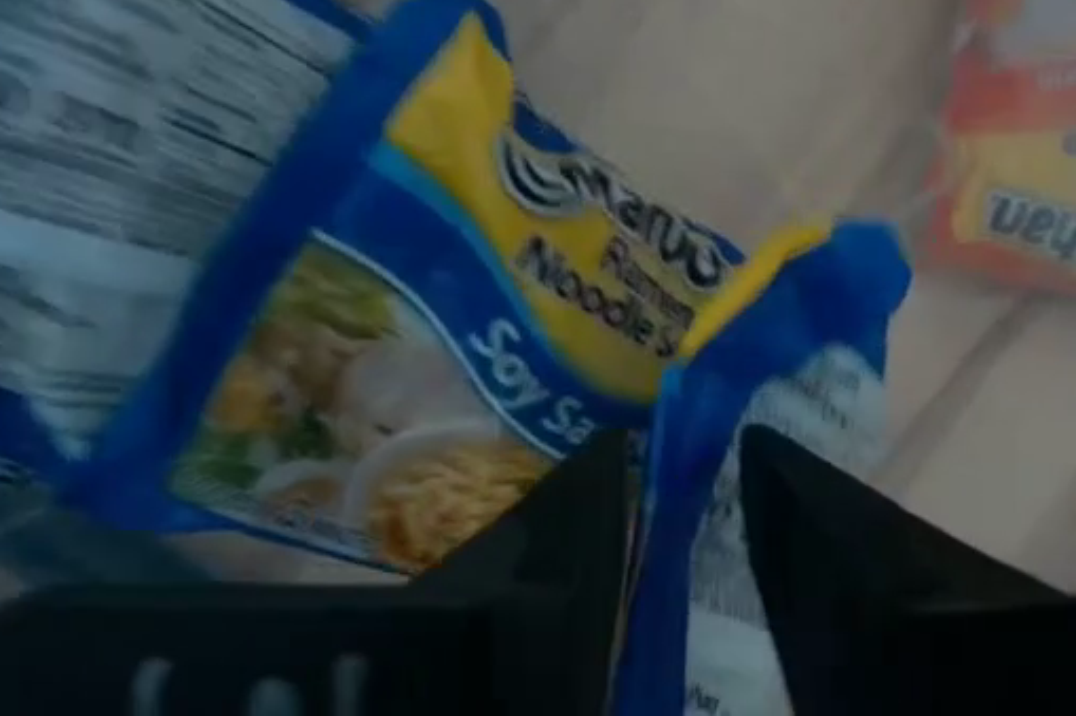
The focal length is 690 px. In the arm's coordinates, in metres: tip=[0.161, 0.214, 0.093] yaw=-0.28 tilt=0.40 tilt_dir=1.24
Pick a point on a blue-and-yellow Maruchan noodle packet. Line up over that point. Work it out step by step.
Blue-and-yellow Maruchan noodle packet: pixel (451, 294)
Spot straight below the gripper: (695, 461)
Offset right in the picture ≈ -0.046 m
Offset up in the picture ≈ 0.029 m
Picture right, in the arm's axes = (cos(yaw), sin(yaw)) = (cos(-0.28), sin(-0.28)) = (0.961, -0.276)
Picture up, in the arm's axes = (-sin(yaw), cos(yaw)) = (0.276, 0.961)
Move = offset right × picture right + offset up × picture up = -0.046 × (0.961, -0.276) + 0.029 × (0.276, 0.961) = (-0.036, 0.041) m
Target = tip + move = (0.161, 0.214) + (-0.036, 0.041) = (0.125, 0.255) m
Distance to move = √((-0.036)² + 0.041²) = 0.055 m
Lined up already (within 0.02 m)? 0.055 ≥ 0.02, so no
